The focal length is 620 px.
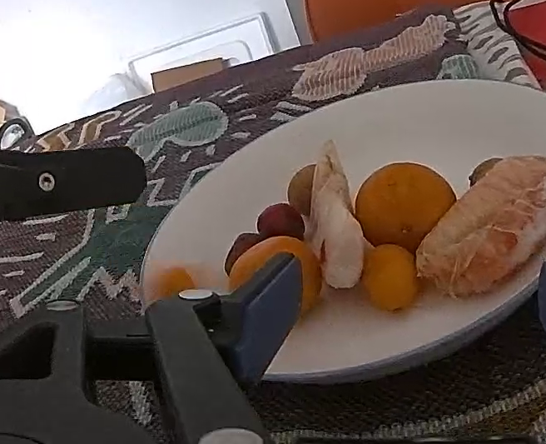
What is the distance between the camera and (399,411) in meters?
0.206

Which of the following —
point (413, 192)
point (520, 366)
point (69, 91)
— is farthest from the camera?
point (69, 91)

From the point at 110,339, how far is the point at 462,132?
0.254 meters

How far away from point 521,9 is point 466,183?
300 mm

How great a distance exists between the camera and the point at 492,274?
221mm

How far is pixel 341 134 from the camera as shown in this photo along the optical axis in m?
0.343

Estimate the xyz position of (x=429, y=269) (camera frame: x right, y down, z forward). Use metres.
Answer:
(0.059, 0.019, 0.233)

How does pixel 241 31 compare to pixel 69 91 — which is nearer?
pixel 241 31

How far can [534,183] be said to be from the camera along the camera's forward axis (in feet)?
0.742

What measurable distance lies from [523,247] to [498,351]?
0.134 ft

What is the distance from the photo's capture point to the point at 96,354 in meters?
0.093

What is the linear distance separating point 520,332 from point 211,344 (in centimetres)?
15.5

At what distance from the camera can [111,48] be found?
6.222ft

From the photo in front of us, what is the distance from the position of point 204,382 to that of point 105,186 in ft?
0.333

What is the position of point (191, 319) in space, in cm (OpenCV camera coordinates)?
(-1.2, 1.5, 9.3)

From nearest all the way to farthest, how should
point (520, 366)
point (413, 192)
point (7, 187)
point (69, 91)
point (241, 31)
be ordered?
point (7, 187) → point (520, 366) → point (413, 192) → point (241, 31) → point (69, 91)

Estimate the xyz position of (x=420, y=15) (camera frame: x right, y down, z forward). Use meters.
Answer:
(0.140, -0.198, 0.564)

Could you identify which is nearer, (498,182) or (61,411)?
(61,411)

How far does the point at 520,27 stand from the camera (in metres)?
0.468

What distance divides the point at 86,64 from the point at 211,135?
161.2cm

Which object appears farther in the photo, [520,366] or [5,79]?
[5,79]

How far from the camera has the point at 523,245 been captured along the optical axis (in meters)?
0.218

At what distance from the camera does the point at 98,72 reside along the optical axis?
194.6 centimetres
